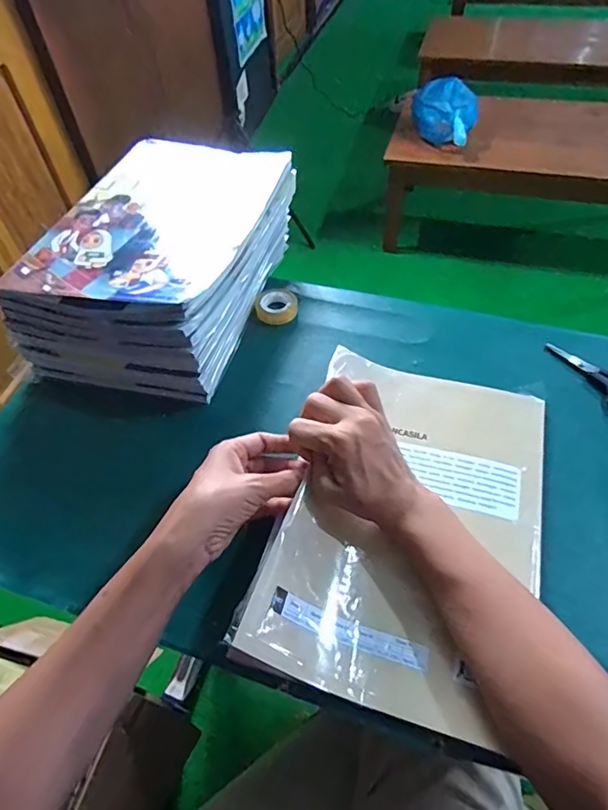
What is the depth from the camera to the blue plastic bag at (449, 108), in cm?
144.2
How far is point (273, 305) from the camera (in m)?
0.567
